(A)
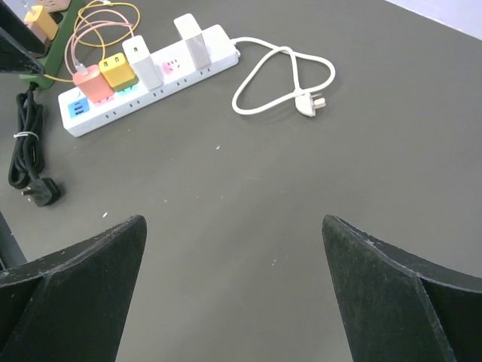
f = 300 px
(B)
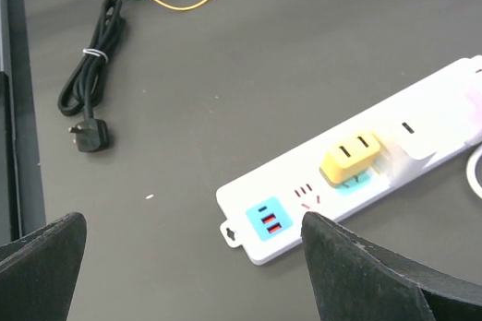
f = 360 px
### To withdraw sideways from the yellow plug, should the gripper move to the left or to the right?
Left

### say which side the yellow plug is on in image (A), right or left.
Left

